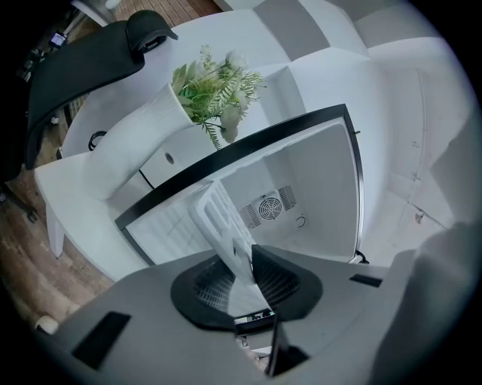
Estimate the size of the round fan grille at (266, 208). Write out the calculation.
Real span ≈ 8.3 cm
Opposite edges: (258, 208), (282, 208)
Span in pixels = 282 - 258 = 24 px
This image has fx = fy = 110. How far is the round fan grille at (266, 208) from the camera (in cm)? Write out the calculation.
Depth = focal length · real span / span in pixels = 110 · 8.3 / 24 = 38.0 cm
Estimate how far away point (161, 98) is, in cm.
10.0
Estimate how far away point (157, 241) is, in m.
0.181
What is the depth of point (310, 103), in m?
0.445
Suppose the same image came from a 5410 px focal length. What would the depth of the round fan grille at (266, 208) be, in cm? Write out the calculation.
Depth = focal length · real span / span in pixels = 5410 · 8.3 / 24 = 1871.0 cm
